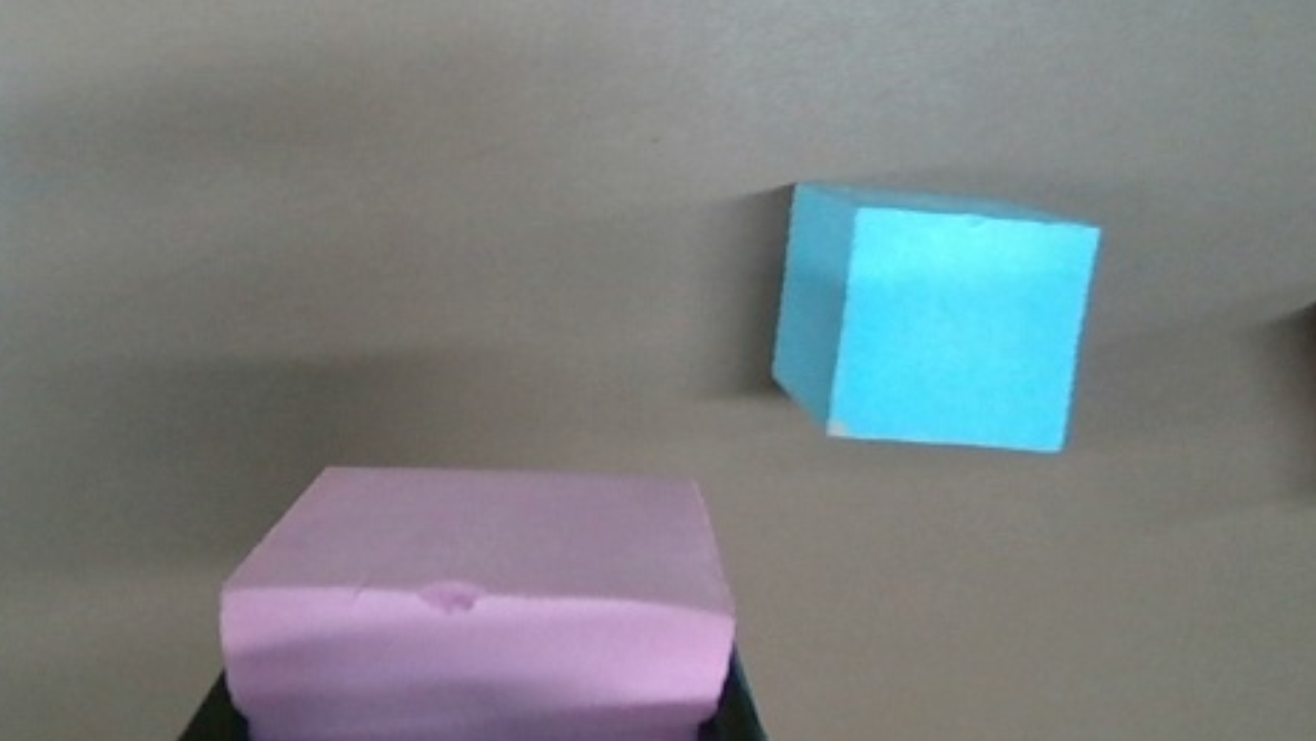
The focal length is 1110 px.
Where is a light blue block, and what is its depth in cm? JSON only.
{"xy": [938, 317], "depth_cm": 27.2}
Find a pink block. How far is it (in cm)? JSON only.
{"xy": [474, 705], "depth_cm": 12.5}
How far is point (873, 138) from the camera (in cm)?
32.2
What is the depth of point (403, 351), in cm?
33.0
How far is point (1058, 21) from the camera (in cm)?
31.7
